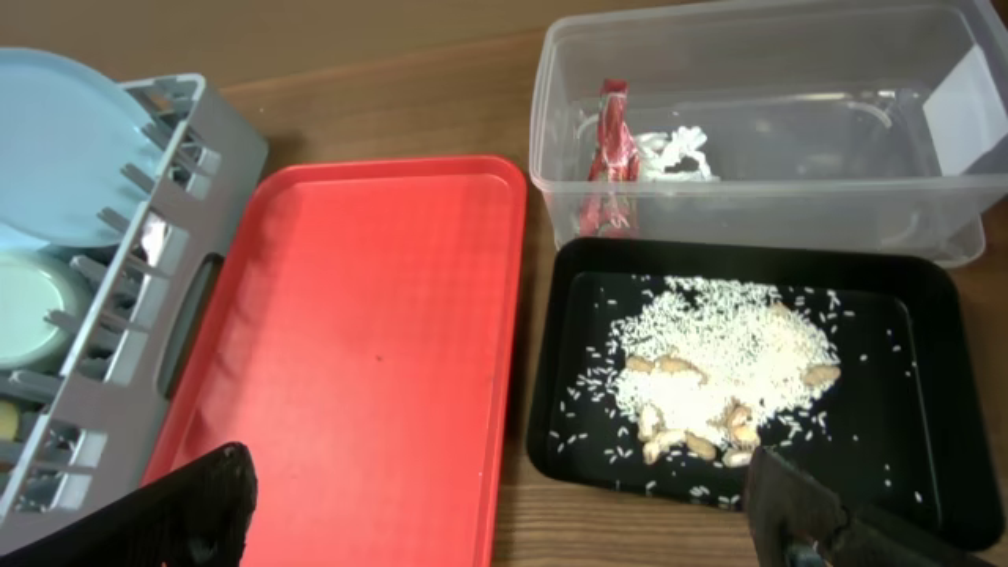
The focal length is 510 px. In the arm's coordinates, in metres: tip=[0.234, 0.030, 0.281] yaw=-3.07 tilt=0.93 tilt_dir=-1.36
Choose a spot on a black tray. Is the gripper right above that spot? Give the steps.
Black tray: at (925, 424)
Going straight down, the gripper lands at: (575, 530)
Error right in the image ≈ 0.234 m
Error up in the image ≈ 0.063 m
Image right, in the arm's axes = (cos(yaw), sin(yaw)) = (cos(-3.07), sin(-3.07)) = (-0.997, -0.072)
Image up, in the arm's axes = (-sin(yaw), cos(yaw)) = (0.072, -0.997)
Move = error right × image right + error up × image up = 0.234 × (-0.997, -0.072) + 0.063 × (0.072, -0.997) = (-0.229, -0.080) m
Target = tip + move = (0.234, 0.030) + (-0.229, -0.080) = (0.005, -0.050) m
Distance to move = √((-0.229)² + (-0.080)²) = 0.243 m
Lined up (within 0.02 m)? 0.243 ≥ 0.02, so no
